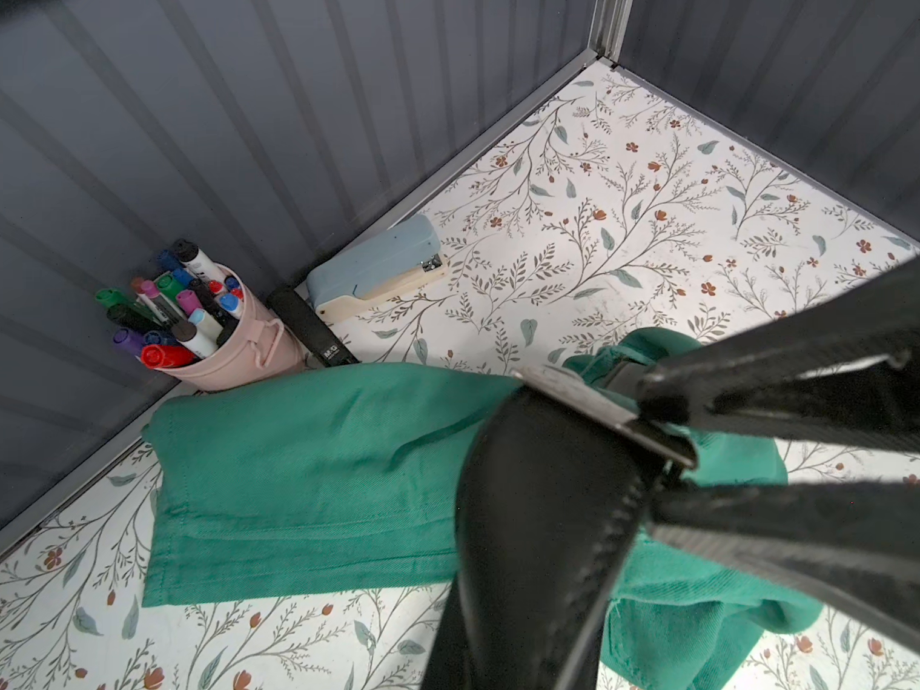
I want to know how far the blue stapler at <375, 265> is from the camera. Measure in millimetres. Approximately 416 mm
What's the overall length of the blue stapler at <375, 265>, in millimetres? Approximately 146 mm
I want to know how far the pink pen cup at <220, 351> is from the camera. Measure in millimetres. Approximately 318 mm
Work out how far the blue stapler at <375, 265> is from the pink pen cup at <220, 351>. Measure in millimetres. Approximately 160 mm
